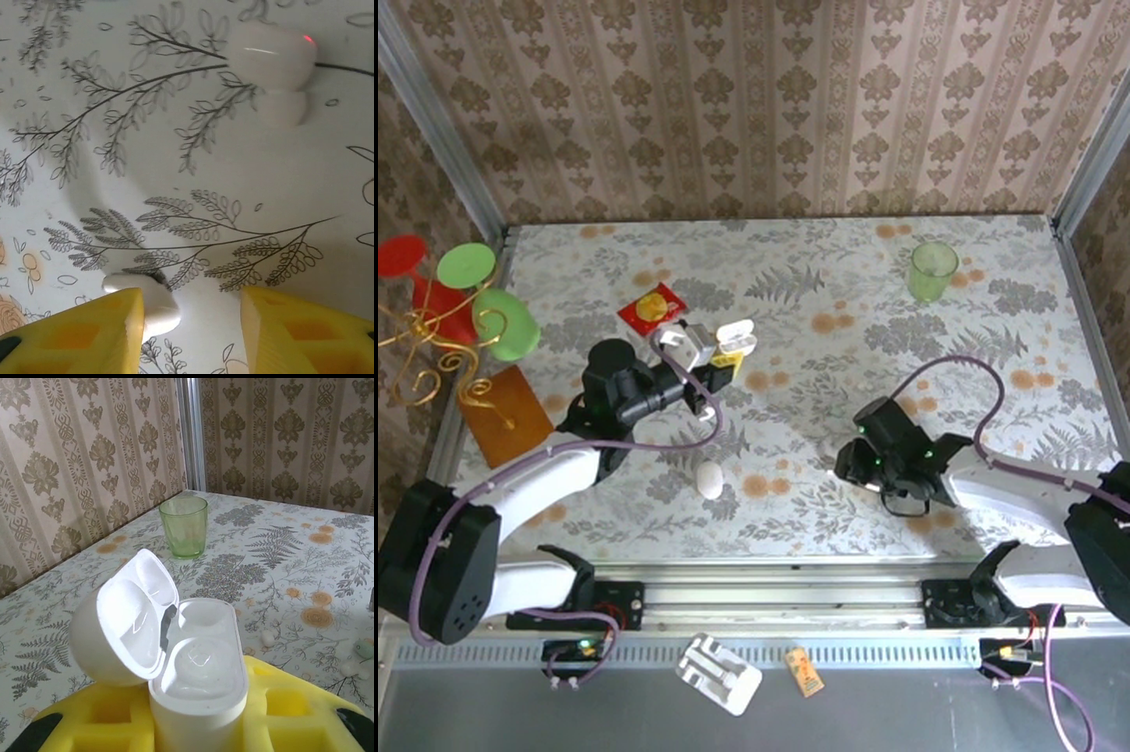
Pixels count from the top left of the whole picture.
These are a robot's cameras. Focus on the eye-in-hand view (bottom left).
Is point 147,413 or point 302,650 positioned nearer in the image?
point 302,650

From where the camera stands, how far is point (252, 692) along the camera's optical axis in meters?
0.068

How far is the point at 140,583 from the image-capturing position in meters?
0.084

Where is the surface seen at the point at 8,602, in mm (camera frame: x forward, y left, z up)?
(489, 286, -61)

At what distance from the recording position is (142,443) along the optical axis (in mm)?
701

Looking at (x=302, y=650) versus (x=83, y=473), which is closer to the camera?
(x=302, y=650)

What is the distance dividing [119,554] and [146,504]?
0.219m

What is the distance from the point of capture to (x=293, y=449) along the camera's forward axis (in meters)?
0.692

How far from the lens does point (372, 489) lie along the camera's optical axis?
25.04 inches

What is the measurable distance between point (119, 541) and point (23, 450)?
230 millimetres

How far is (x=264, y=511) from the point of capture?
68.1 cm

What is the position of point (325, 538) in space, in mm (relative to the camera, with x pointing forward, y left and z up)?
(555, -257, 48)

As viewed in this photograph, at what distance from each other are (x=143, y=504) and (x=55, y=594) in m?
0.341

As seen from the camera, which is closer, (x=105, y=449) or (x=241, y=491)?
(x=105, y=449)

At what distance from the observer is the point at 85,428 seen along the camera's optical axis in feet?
1.879

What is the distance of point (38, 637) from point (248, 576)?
31.7cm

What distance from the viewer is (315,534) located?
1.870 feet

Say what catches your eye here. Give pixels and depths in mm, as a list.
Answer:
- case [198,686]: 66 mm
